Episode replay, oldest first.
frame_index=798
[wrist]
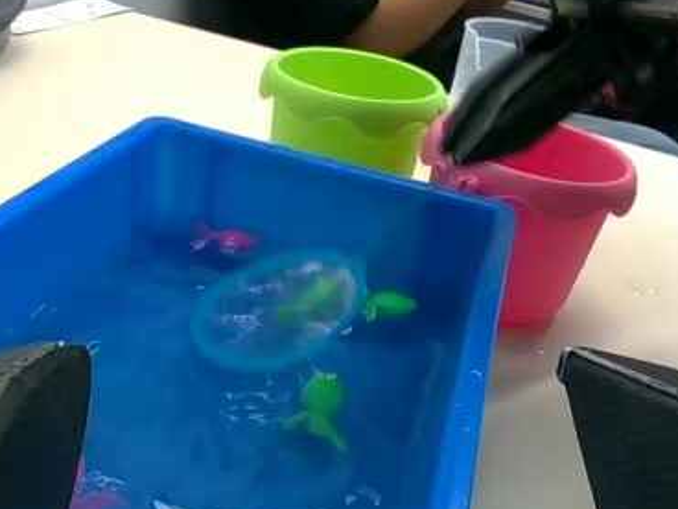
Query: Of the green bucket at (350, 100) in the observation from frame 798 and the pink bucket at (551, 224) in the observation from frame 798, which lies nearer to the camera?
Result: The pink bucket.
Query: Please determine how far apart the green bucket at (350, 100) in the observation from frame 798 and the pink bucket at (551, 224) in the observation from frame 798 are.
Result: 13 centimeters.
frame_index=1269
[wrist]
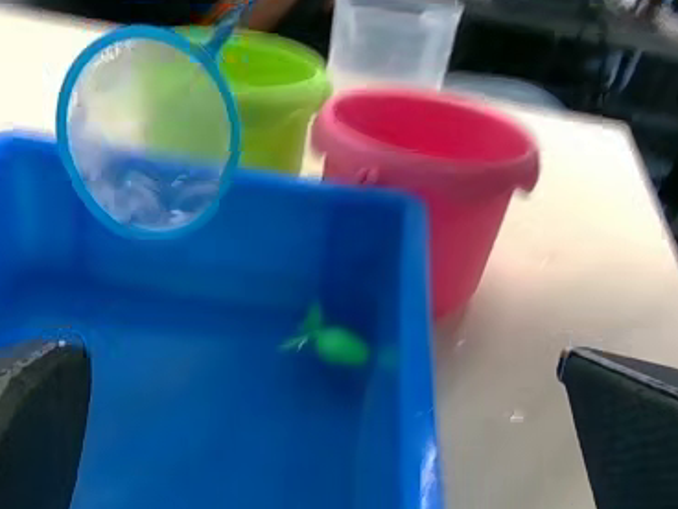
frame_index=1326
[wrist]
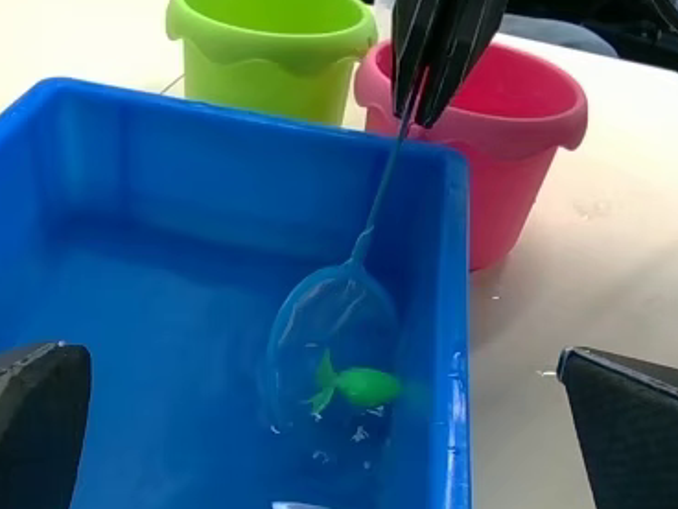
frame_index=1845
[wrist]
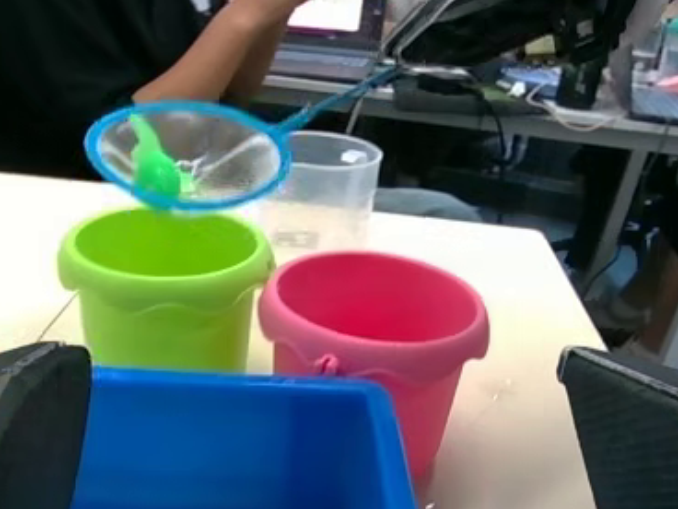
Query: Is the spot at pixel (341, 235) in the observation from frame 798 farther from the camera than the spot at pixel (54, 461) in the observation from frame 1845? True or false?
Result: True.
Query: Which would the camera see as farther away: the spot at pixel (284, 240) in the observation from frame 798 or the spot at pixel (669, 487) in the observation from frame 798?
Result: The spot at pixel (284, 240) in the observation from frame 798.
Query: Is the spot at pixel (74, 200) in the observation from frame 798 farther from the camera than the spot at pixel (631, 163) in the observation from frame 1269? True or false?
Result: False.
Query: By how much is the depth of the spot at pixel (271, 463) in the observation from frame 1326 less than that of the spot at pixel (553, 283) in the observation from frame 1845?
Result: 36 centimeters.
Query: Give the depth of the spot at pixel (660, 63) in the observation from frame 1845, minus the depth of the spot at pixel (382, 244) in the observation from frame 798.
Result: 120 centimeters.
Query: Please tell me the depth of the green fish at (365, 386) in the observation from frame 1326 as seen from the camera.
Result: 26 centimeters.
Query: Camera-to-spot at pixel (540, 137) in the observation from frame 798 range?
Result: 33 centimeters.
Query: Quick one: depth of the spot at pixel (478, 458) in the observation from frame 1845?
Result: 39 centimeters.
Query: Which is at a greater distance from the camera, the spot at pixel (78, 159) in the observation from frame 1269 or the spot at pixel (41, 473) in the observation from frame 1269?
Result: The spot at pixel (78, 159) in the observation from frame 1269.
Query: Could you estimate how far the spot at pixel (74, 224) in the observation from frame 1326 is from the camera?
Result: 34 centimeters.
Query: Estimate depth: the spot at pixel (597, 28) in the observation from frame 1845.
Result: 34 centimeters.
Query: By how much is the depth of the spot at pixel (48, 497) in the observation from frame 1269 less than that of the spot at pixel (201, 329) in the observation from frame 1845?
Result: 28 centimeters.
